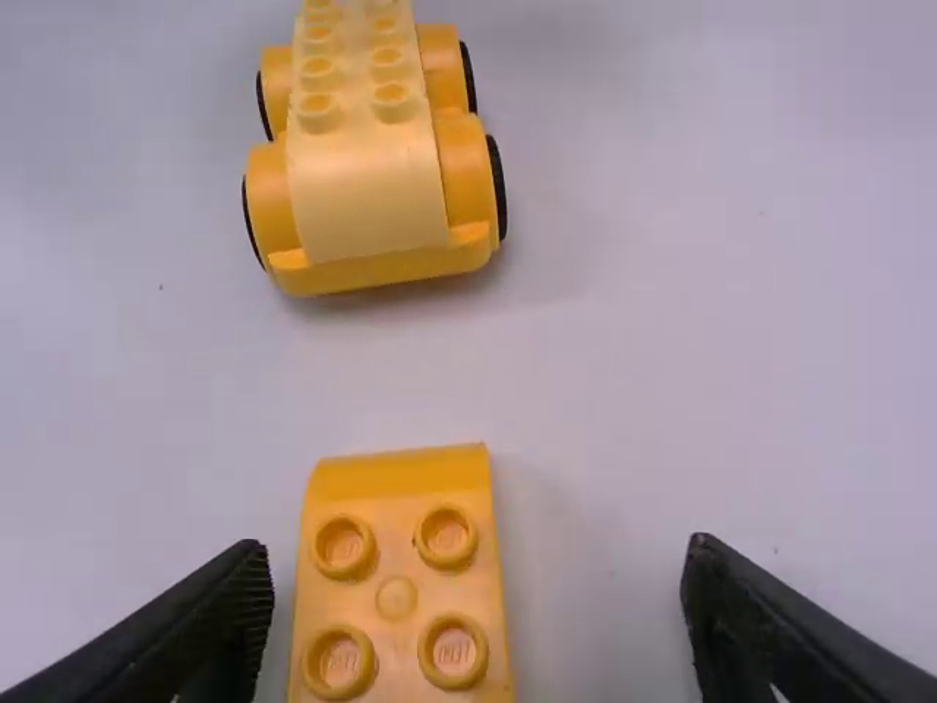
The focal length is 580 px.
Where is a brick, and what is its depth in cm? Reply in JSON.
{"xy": [397, 586], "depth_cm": 8.4}
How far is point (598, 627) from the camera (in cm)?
10.0
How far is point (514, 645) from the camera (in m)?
0.099
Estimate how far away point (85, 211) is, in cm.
17.5
